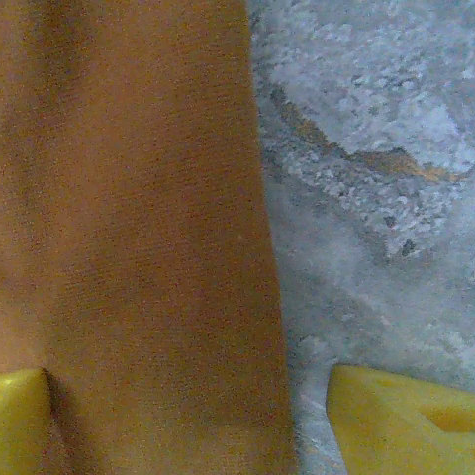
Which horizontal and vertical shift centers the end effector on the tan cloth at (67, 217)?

left by 1.2 inches, then up by 1.4 inches

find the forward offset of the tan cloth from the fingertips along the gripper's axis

0.8 inches

